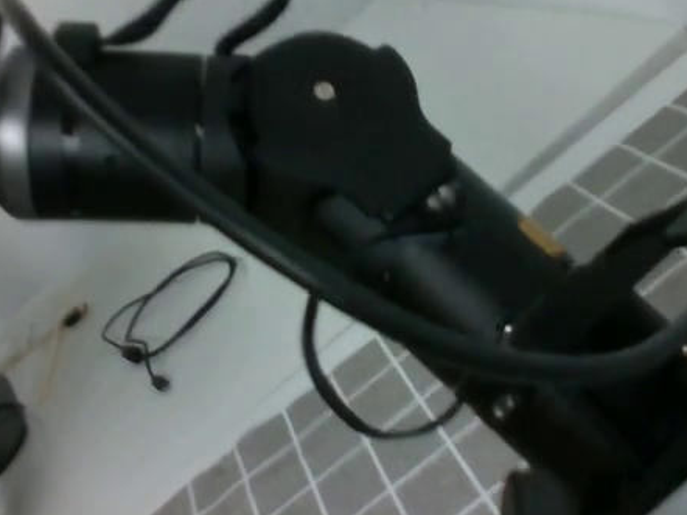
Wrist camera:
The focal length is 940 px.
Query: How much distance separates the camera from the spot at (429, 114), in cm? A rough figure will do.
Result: About 85 centimetres.
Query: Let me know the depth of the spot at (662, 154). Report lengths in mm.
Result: I'd estimate 583 millimetres.
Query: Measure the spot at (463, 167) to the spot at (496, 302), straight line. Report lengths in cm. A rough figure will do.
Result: Straight line: 5 centimetres.
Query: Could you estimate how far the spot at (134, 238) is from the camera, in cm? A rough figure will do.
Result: 109 centimetres, roughly.
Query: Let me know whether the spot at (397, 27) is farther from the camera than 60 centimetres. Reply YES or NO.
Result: YES
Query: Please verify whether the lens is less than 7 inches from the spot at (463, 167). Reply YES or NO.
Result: NO
